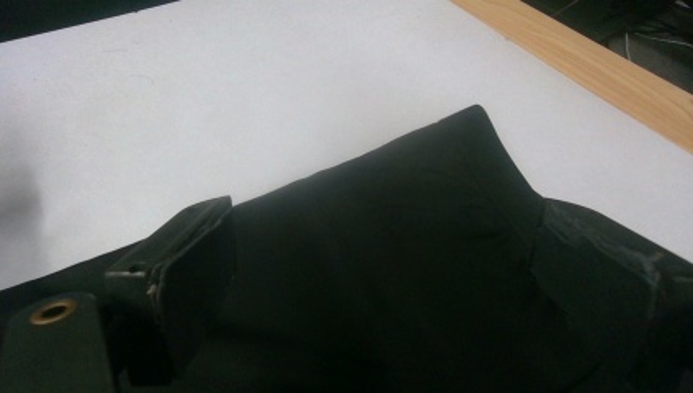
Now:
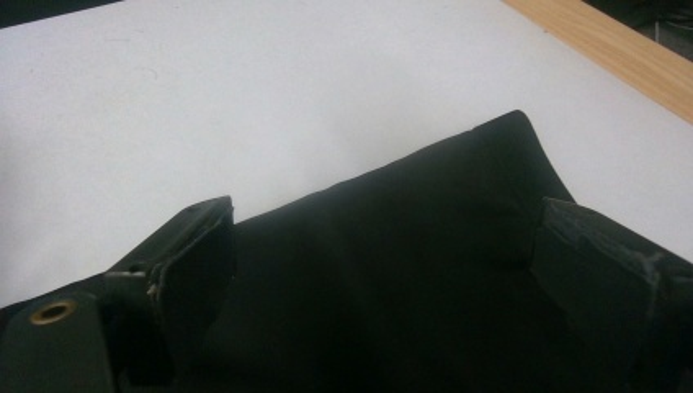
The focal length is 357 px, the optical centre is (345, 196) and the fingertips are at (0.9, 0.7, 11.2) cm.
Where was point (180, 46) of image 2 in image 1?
[173, 56]
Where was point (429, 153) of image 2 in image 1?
[400, 143]
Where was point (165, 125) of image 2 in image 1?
[162, 125]
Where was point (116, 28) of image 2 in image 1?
[113, 40]
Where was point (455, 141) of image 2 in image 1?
[423, 132]
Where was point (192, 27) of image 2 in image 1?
[184, 38]
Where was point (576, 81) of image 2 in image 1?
[532, 80]
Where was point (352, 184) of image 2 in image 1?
[333, 172]
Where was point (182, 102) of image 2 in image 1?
[176, 105]
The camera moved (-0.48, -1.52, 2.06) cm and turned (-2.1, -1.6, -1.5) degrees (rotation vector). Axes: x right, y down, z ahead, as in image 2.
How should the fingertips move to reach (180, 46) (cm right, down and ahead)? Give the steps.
Same point in image 1: (173, 56)
Lens distortion: small
Without the rotation = (173, 56) rotated by (2.1, 1.6, 1.5) degrees = (186, 38)
Disparity in y = 38 - 46 = -8 px, too small to triangulate
Depth ≈ 24.5 cm
Right of the camera ≈ -11.5 cm
Down from the camera ≈ -10.3 cm
Offset = (right, down, depth) - fingertips = (-11.5, -10.3, 24.5) - (0.9, 0.7, 11.2) = (-12.4, -11.0, 13.3) cm
Would the fingertips close on that exact spot? no
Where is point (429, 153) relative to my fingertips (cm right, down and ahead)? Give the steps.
Same point in image 1: (400, 143)
Lens distortion: small
Without the rotation = (400, 143) rotated by (2.1, 1.6, 1.5) degrees = (412, 131)
Disparity in y = 131 - 153 = -22 px
Pixels from centre = 131 - 196 = -65 px
Depth = (focal length × move down - pixels from centre × move ahead) / disparity = (357 × (-1.52) - (-65) × 2.06) / (-22) = (-542.64 - (-133.9)) / (-22) = -408.74 / (-22) = 18.6 cm
Right of the camera = (x - centre x) × depth / focal length = (429 - 345) × 18.6 / 357 = 4.4 cm
Down from the camera = (y - centre y) × depth / focal length = (153 - 196) × 18.6 / 357 = -2.2 cm
Offset = (right, down, depth) - fingertips = (4.4, -2.2, 18.6) - (0.9, 0.7, 11.2) = (3.5, -2.9, 7.4) cm
Would the fingertips close on that exact spot? no
